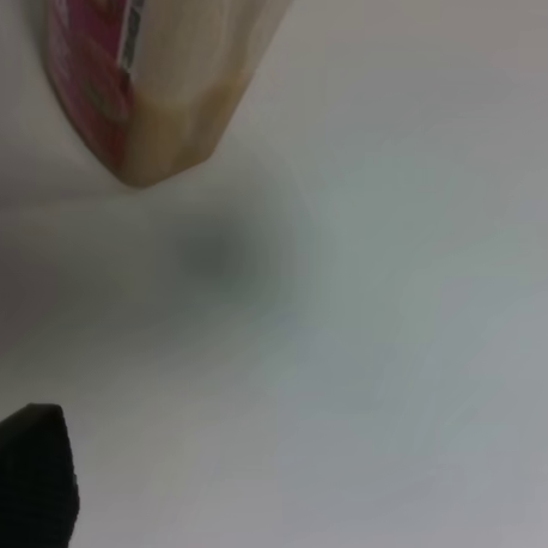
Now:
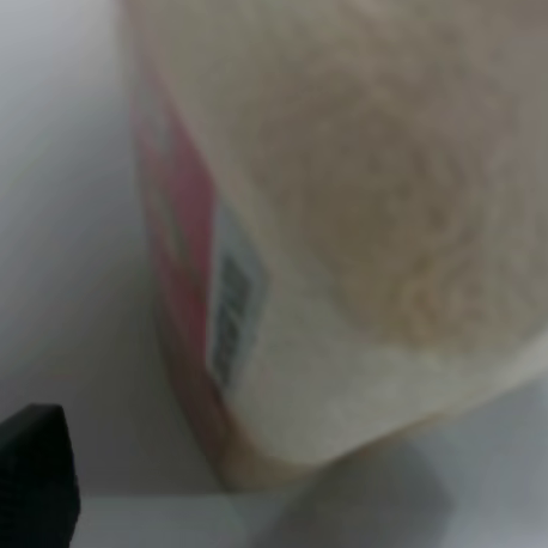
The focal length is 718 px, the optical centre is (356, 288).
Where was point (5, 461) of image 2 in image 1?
on the gripper
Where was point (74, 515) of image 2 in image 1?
on the gripper
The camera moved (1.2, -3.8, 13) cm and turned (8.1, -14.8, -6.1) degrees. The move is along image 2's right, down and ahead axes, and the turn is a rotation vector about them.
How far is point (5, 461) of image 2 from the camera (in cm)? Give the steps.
In image 1: it moves with the camera, so can't triangulate
Estimated depth ≈ 9.7 cm
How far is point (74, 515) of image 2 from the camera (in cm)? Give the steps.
In image 1: it moves with the camera, so can't triangulate
Estimated depth ≈ 12.0 cm
